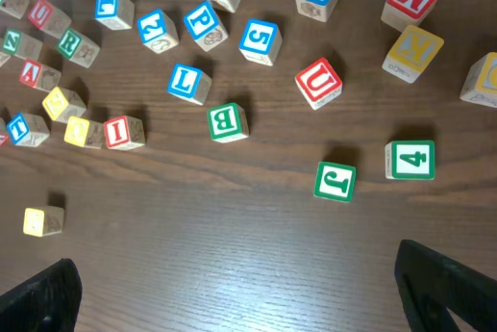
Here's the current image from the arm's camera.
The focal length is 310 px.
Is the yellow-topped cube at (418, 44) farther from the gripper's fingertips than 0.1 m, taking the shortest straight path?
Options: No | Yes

Yes

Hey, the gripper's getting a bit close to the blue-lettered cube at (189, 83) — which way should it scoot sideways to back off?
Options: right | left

right

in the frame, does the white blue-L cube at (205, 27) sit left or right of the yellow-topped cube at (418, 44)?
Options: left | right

left

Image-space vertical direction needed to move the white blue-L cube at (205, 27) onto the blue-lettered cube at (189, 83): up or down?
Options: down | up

down

